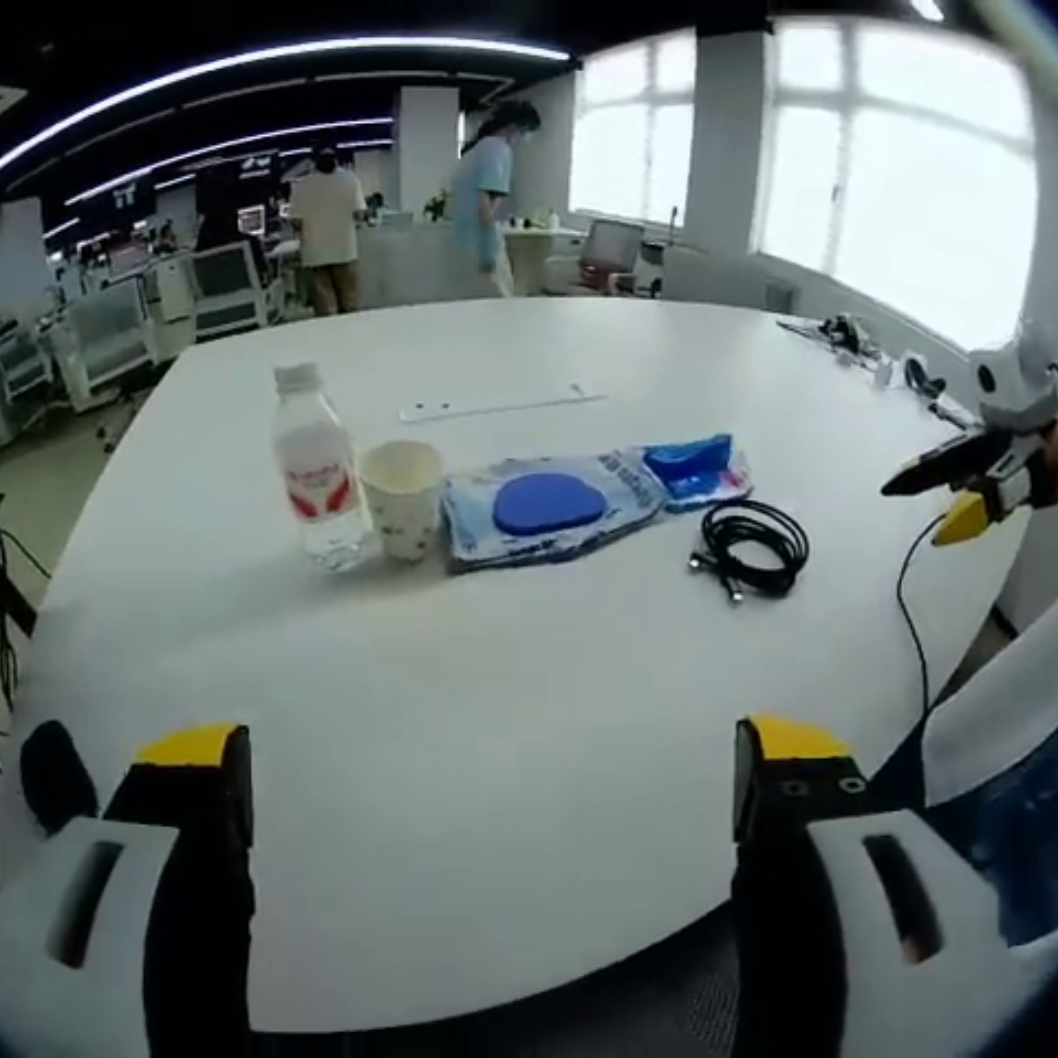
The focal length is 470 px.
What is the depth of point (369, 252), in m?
1.54
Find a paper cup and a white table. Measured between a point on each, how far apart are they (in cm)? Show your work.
Paper cup: at (402, 499), depth ≈ 32.8 cm
White table: at (501, 728), depth ≈ 27.2 cm
Gap in the image plane ≈ 16.2 cm
Depth gap = 32.8 - 27.2 = 5.6 cm
Total distance = √(gap in the image plane² + depth gap²) = √(16.2² + 5.6²) = 17.1 cm
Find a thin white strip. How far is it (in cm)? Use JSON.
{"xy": [501, 404], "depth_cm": 60.7}
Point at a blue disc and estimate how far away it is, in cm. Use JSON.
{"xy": [545, 505], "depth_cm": 42.3}
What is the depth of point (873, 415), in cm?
72.1
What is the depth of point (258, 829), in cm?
20.5
